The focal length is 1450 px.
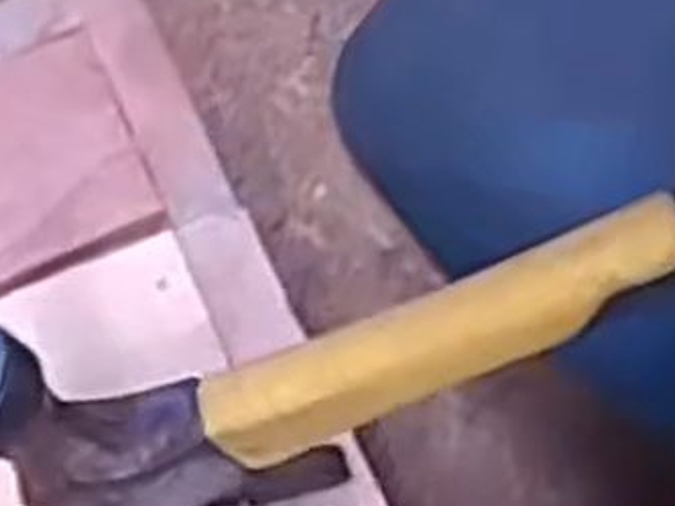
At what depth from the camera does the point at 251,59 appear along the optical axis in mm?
887

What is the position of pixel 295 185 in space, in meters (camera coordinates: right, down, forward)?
(-0.024, -0.040, 0.874)

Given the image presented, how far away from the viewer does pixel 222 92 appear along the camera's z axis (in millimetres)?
883

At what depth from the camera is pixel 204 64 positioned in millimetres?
887

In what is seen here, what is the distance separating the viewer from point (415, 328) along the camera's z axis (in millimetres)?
351

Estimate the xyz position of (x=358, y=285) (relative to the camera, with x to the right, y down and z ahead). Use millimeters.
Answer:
(13, 19, 857)

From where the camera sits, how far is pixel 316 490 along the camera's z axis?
1.393ft

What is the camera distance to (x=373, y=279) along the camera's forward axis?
0.860 m

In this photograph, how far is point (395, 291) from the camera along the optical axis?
862mm

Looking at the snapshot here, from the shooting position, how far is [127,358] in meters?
0.449

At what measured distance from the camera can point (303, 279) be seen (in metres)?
0.859

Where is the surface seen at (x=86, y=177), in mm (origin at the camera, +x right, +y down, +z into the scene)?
(-79, -24, 472)
